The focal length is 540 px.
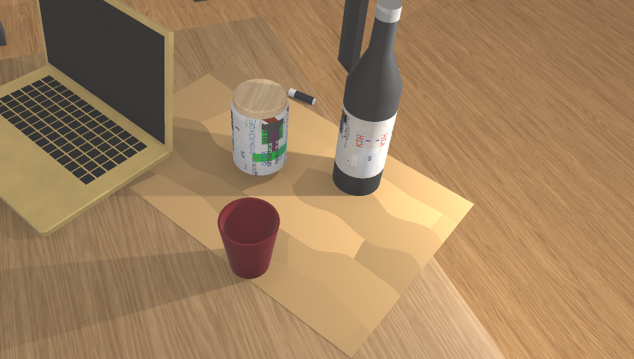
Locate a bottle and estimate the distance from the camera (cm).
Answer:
[369, 108], 69.9 cm

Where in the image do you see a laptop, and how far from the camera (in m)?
[85,111], 0.889 m

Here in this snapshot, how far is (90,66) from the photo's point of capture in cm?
87.6

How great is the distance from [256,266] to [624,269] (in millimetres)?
1415

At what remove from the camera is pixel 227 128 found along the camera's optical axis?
90.7 cm

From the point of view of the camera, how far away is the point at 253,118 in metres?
0.751

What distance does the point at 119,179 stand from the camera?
0.794 m

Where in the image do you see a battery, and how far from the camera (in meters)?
(301, 96), 0.963 meters

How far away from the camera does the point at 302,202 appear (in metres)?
0.807

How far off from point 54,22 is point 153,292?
1.649 feet

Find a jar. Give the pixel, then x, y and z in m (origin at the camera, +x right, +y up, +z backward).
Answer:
(259, 126), at (-0.081, 0.074, -0.757)

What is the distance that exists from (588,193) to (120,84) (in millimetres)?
1623

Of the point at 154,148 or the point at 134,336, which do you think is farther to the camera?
the point at 154,148

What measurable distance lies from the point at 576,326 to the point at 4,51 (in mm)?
2282

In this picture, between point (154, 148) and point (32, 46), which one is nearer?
point (154, 148)

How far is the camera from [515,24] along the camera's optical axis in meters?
2.618

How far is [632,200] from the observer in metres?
1.854

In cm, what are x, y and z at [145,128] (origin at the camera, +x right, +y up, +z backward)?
(-27.2, 8.1, -85.2)

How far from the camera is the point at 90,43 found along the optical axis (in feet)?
2.773

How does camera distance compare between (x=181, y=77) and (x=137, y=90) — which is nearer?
(x=137, y=90)

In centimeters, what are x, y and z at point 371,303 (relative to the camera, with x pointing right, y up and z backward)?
(7.1, -16.1, -69.9)
